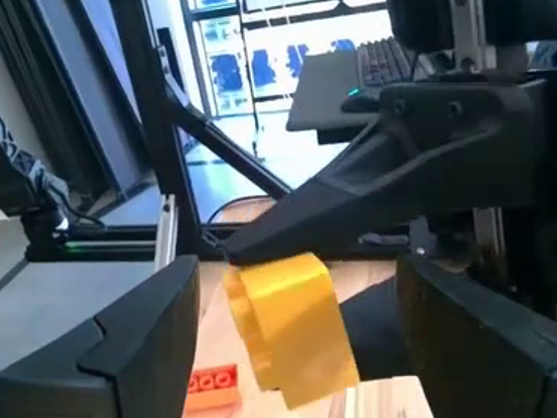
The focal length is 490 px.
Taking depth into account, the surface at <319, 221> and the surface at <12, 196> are 27 in apart.
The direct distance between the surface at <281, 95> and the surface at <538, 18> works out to 140 in.
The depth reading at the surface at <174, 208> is 26 in.
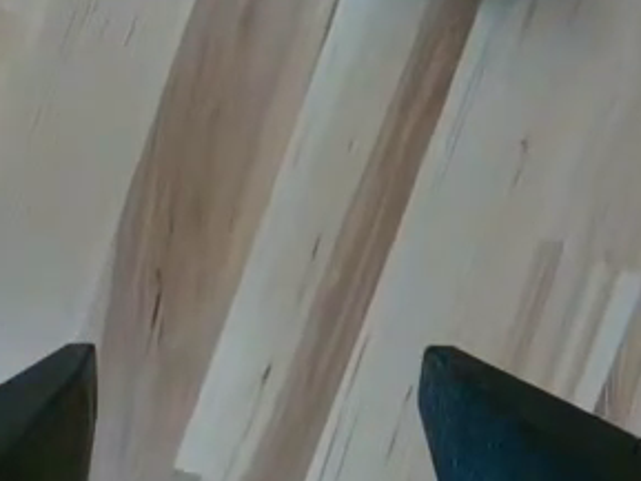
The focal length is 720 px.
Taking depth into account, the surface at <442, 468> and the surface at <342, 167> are 6 in apart.
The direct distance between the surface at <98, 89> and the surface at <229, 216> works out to 2 in.
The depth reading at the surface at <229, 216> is 9 in.
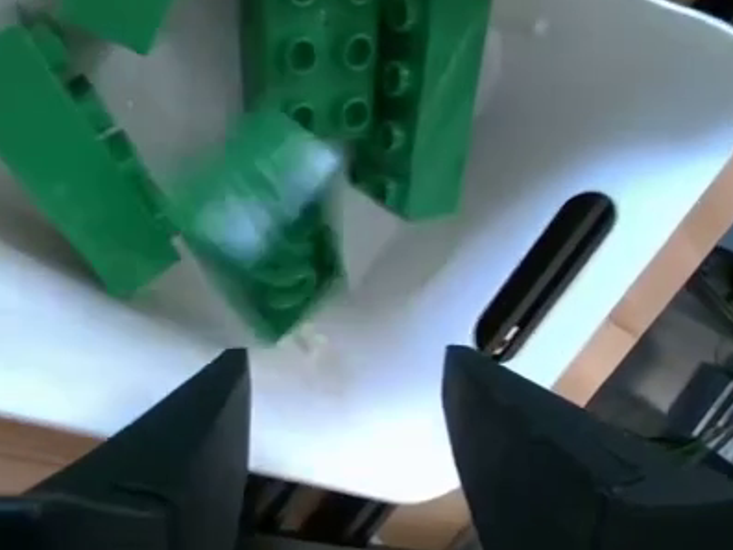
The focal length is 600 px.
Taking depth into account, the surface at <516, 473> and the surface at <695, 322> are 83 in apart.
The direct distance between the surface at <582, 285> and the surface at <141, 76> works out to 5 in.
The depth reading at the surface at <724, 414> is 84 in.
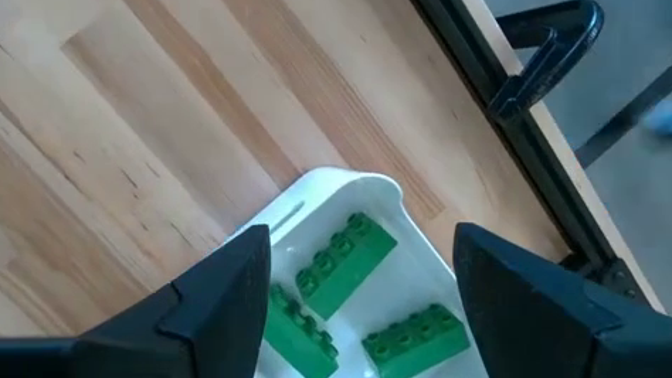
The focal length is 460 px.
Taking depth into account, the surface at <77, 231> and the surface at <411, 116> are 9 in apart.
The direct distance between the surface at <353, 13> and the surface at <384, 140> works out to 3 in.
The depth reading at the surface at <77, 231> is 11 in.
